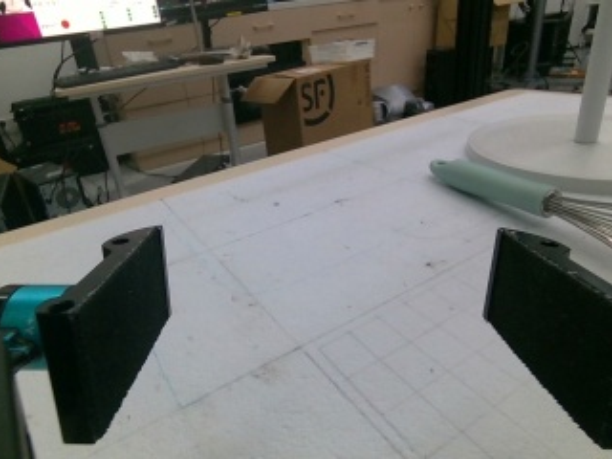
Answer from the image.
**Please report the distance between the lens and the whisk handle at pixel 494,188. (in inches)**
12.4 in

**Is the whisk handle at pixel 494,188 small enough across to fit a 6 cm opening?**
Yes

